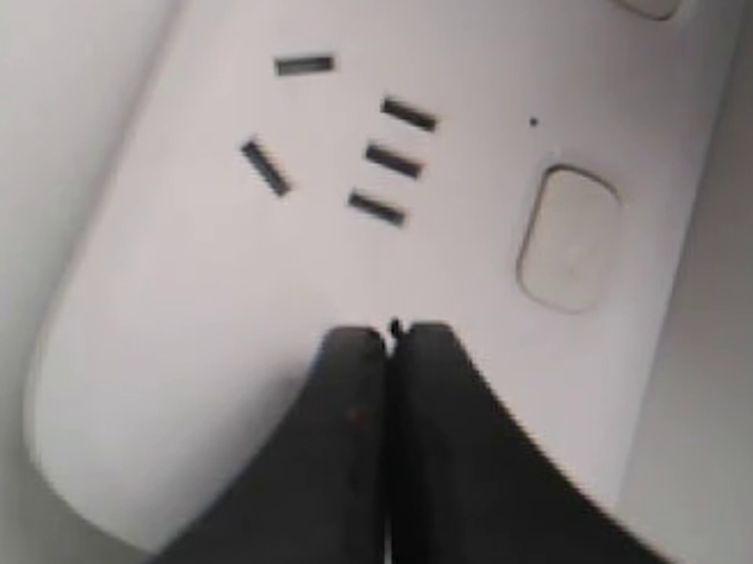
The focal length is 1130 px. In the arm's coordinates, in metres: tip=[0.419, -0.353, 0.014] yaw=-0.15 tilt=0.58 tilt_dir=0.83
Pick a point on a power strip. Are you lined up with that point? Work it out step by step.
Power strip: pixel (185, 275)
Spot straight below the gripper: (292, 416)
Error right in the image: about -0.019 m
Error up in the image: about 0.018 m
Image right, in the arm's axes = (cos(yaw), sin(yaw)) = (cos(-0.15), sin(-0.15)) = (0.989, -0.149)
Image up, in the arm's axes = (-sin(yaw), cos(yaw)) = (0.149, 0.989)
Move = error right * image right + error up * image up = -0.019 * (0.989, -0.149) + 0.018 * (0.149, 0.989) = (-0.016, 0.021) m
New position = tip + move = (0.419, -0.353) + (-0.016, 0.021) = (0.403, -0.332) m
Distance to move = sqrt((-0.016)^2 + 0.021^2) = 0.026 m
Lined up (within 0.02 m)? 0.026 >= 0.02, so no
